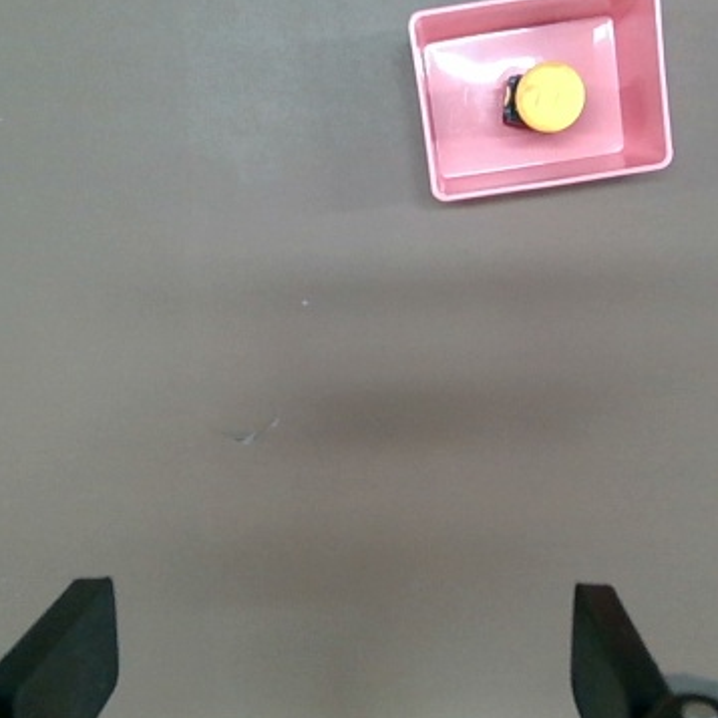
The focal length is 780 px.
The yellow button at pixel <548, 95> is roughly 39 mm across.
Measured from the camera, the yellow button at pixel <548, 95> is 442 mm away.
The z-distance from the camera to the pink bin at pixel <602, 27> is 507 mm.
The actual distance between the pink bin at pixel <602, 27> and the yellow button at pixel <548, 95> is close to 104 mm.
